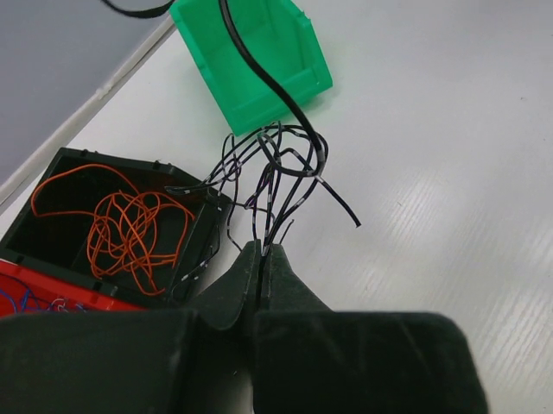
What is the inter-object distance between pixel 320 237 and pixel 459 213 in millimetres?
125

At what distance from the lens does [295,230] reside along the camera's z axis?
330mm

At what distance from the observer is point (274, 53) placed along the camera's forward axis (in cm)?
43.1

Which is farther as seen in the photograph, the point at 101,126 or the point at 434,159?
the point at 101,126

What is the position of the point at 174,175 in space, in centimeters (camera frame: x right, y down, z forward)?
(-9.1, -3.2, 29.7)

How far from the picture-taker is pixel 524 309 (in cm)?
26.0

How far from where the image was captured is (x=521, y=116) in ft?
1.063

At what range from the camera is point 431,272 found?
0.286m

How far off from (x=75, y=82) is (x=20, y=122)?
3.55 inches

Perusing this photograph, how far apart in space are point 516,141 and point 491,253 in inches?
4.55

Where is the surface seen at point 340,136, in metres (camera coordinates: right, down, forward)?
(0.065, -0.080, 0.361)

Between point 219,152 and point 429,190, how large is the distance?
0.228 meters

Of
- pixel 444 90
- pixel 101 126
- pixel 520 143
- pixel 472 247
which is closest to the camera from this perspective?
pixel 472 247

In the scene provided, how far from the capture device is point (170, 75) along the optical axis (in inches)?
18.22

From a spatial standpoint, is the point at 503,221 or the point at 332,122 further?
the point at 332,122

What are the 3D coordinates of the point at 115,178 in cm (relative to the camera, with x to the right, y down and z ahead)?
(-16.6, -3.4, 34.1)

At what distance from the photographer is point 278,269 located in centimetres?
10.8

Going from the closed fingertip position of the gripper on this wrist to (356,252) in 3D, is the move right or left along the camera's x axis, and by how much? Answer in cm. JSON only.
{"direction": "right", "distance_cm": 7.6}

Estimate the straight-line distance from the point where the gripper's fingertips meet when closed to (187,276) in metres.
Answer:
0.167

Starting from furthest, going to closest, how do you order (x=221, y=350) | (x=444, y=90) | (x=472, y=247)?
(x=444, y=90) > (x=472, y=247) > (x=221, y=350)

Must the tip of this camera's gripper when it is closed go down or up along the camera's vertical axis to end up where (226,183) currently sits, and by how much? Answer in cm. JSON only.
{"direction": "up", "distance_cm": 4.7}

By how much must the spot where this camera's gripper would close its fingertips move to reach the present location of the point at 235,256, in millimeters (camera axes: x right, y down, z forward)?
(-37, 28, 183)

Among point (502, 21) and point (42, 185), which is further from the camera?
point (502, 21)

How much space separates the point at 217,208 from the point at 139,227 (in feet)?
0.308

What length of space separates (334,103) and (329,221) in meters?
0.144

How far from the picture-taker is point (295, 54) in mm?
393

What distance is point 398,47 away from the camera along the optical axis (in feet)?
1.288
